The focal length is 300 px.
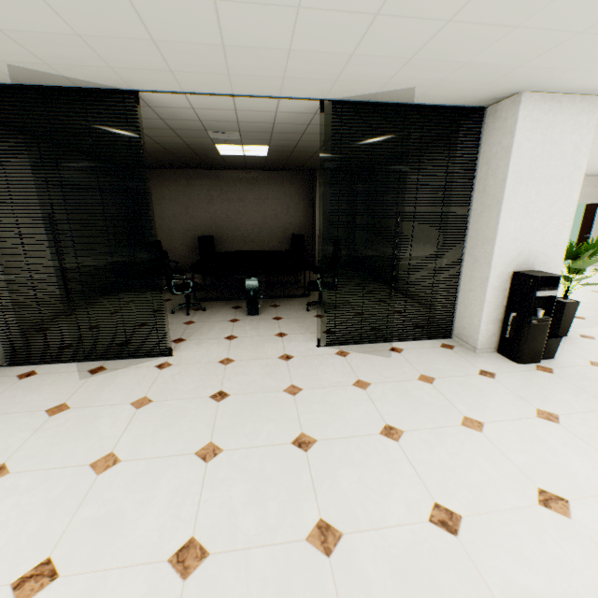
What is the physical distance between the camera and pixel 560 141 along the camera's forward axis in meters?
3.33

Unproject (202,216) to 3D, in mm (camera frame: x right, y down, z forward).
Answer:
(-2908, -2487, 8992)

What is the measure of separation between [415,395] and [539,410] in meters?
1.10

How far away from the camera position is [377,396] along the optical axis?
3.03 m

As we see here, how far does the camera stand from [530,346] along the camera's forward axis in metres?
3.60

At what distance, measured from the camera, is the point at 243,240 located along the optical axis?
30.7 ft

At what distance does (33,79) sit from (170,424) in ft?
11.4

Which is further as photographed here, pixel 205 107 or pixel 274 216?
pixel 274 216

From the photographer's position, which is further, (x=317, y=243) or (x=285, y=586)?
(x=317, y=243)

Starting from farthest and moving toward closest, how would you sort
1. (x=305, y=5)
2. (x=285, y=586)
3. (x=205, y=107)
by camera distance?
1. (x=205, y=107)
2. (x=305, y=5)
3. (x=285, y=586)

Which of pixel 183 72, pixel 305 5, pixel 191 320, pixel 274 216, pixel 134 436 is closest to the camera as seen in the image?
pixel 305 5

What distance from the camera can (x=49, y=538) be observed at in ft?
5.62

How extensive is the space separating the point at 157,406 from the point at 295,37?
329 centimetres

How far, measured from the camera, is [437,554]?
64.1 inches

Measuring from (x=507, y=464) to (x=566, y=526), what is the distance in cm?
45

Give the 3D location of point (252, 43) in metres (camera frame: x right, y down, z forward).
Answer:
(-0.34, -1.90, 2.22)

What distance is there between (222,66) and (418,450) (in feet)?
11.7

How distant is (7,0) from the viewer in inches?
69.7

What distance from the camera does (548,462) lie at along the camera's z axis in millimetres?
2221

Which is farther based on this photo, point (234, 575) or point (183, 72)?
point (183, 72)

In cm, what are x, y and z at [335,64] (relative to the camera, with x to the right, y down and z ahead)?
(31, -199, 254)

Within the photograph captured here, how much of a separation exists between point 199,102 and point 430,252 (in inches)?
175

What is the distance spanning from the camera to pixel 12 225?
14.6 ft
